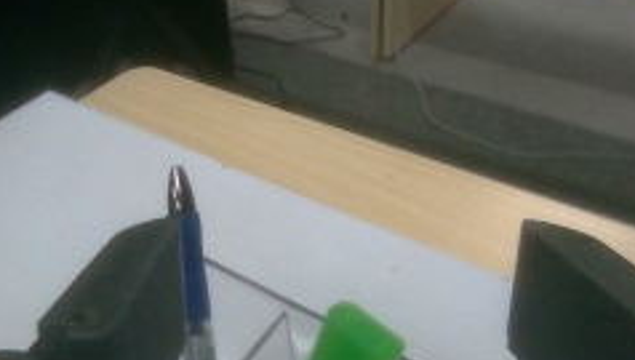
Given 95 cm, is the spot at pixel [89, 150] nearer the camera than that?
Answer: Yes.
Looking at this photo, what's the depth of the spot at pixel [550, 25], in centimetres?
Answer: 195.4 cm.
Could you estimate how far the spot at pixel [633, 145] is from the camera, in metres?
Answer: 1.484 m.
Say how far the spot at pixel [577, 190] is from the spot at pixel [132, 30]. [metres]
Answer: 1.057 m.
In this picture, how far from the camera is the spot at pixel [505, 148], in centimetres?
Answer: 148.9 cm.
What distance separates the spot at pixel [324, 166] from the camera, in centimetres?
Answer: 43.2 cm.
